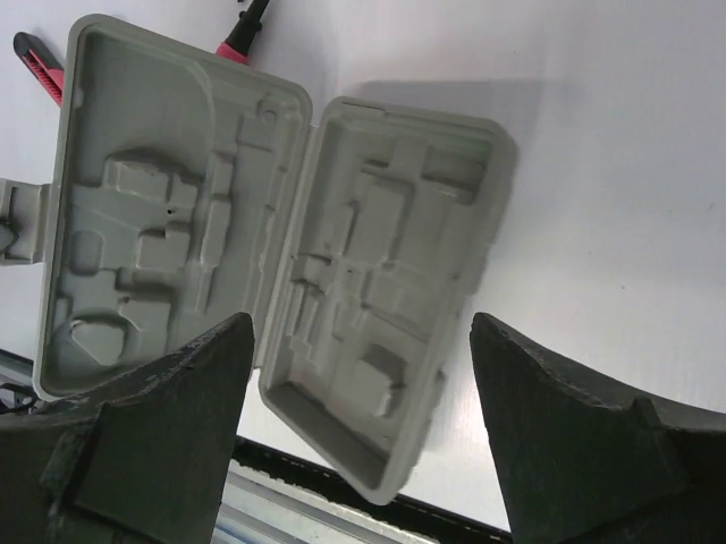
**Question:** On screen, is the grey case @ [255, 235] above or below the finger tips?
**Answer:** The grey case @ [255, 235] appears above the finger tips in the camera image.

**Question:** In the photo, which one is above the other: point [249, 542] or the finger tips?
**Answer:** The finger tips appear above point [249, 542] in the photo.

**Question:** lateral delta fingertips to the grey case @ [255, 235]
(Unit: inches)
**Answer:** Roughly 3 inches left.

